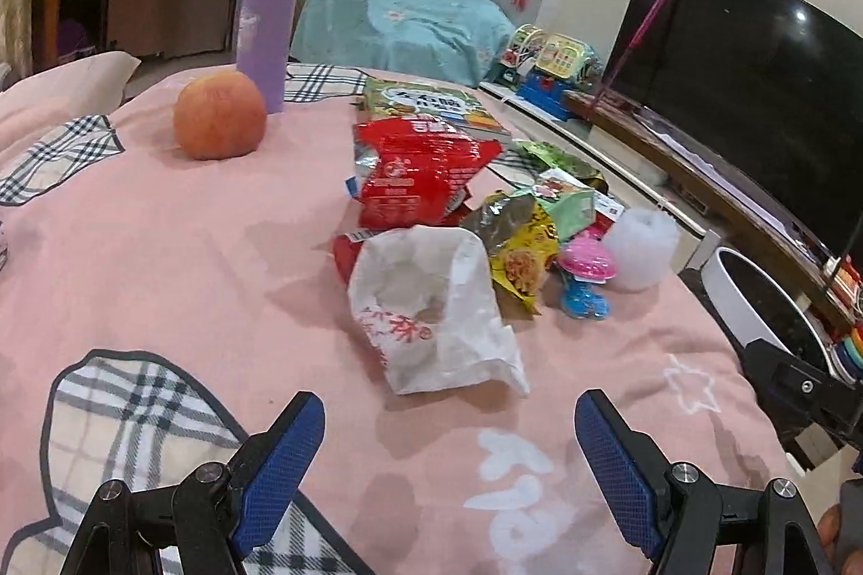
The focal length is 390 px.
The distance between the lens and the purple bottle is 29.9 cm.
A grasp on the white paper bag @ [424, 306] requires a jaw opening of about 6.2 cm.
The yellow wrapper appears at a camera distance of 23.0 cm.
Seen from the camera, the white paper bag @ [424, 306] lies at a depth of 17.2 cm.
